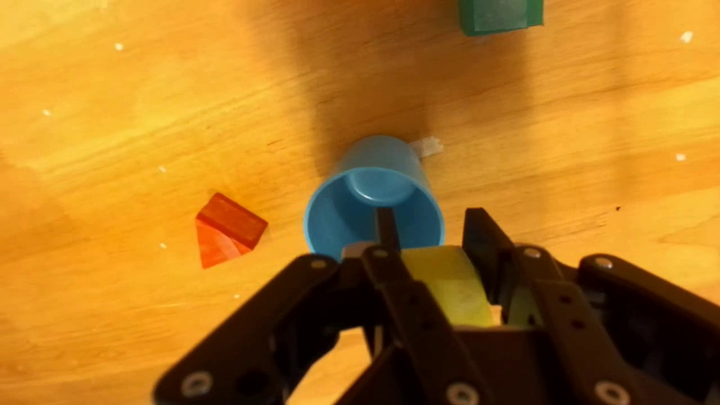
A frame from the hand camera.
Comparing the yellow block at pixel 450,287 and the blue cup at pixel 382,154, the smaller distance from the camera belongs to the yellow block.
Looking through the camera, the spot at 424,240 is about 24.0 centimetres away.
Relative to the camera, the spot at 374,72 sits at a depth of 27.5 centimetres.
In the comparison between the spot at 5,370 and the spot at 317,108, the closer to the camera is the spot at 317,108.
